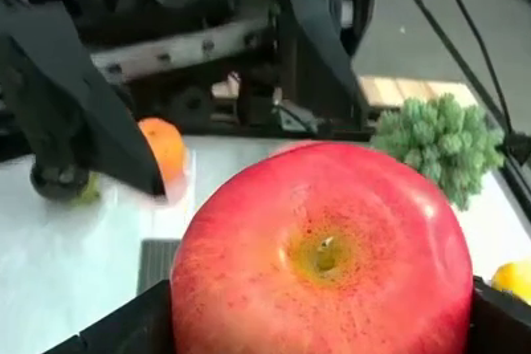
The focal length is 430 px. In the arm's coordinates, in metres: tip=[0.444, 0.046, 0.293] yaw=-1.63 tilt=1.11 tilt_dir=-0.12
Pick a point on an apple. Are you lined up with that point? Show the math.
Apple: pixel (323, 265)
Going straight down, the gripper lands at: (329, 301)
Gap right in the picture ≈ -0.006 m
Gap up in the picture ≈ -0.007 m, ignoring height (the point only appears above the landing spot because of the viewpoint)
Picture right, in the arm's axes = (cos(yaw), sin(yaw)) = (cos(-1.63), sin(-1.63)) = (-0.059, -0.998)
Picture up, in the arm's axes = (-sin(yaw), cos(yaw)) = (0.998, -0.059)
Move = gap right × picture right + gap up × picture up = -0.006 × (-0.059, -0.998) + (-0.007) × (0.998, -0.059) = (-0.007, 0.006) m
Goal = tip + move = (0.444, 0.046) + (-0.007, 0.006) = (0.437, 0.052) m
Distance to move = √((-0.007)² + 0.006²) = 0.009 m
Lined up (within 0.02 m)? 0.009 < 0.02, so yes
